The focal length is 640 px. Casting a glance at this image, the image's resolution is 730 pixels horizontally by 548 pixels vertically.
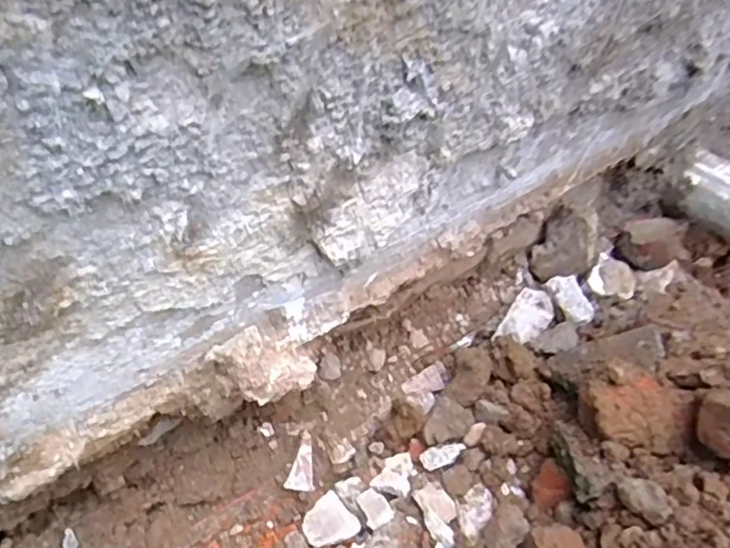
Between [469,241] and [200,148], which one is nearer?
[200,148]

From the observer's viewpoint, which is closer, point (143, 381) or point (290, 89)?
point (290, 89)

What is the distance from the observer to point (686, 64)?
868 millimetres

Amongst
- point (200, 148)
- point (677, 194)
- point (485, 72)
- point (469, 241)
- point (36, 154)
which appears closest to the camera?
point (36, 154)

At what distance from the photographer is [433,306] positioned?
82.5 cm

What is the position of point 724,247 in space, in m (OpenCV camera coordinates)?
(0.831, -0.061, 1.481)

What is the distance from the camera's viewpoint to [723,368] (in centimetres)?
60.7

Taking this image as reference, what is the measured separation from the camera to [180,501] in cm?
59.4

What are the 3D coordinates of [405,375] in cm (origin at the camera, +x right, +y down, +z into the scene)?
(4.9, 12.3, 77.1)

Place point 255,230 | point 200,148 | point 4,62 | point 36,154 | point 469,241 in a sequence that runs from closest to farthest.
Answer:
1. point 4,62
2. point 36,154
3. point 200,148
4. point 255,230
5. point 469,241

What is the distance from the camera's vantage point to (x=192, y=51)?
0.350 m

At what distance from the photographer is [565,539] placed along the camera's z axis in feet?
1.842

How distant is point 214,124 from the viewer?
0.390 m

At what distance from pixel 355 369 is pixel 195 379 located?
0.799 ft

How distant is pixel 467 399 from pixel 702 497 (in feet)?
0.841

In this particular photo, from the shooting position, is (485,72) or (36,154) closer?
(36,154)

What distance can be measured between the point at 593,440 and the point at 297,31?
0.458 meters

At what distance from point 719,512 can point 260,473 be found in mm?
417

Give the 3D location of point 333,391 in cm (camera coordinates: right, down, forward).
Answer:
(-3.5, 12.8, 69.9)

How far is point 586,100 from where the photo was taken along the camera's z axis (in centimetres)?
72.5

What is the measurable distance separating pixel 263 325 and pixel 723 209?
87.4 cm

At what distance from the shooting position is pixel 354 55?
430mm

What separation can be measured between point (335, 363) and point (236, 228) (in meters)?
0.287
